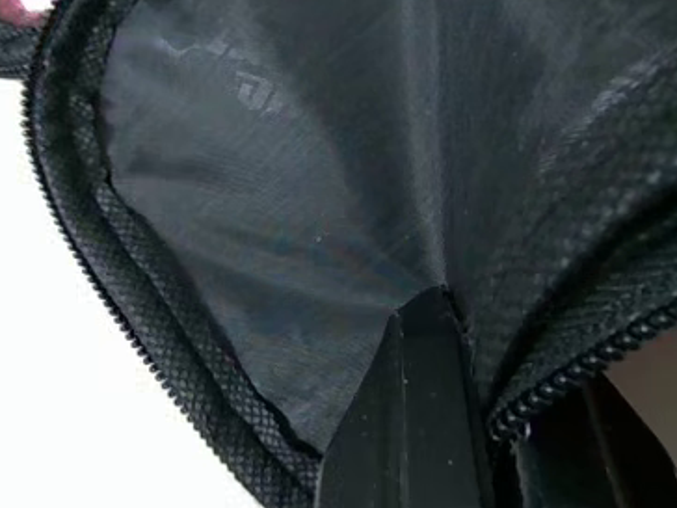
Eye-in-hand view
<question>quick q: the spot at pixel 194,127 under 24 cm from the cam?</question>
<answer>yes</answer>
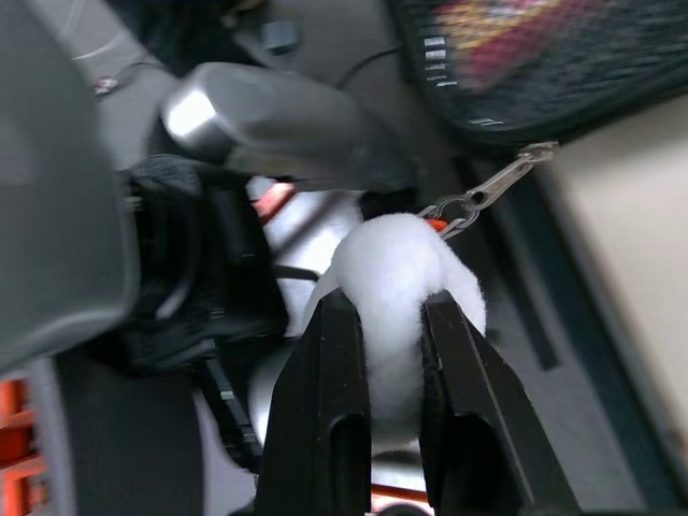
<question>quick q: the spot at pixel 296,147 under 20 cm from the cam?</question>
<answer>no</answer>
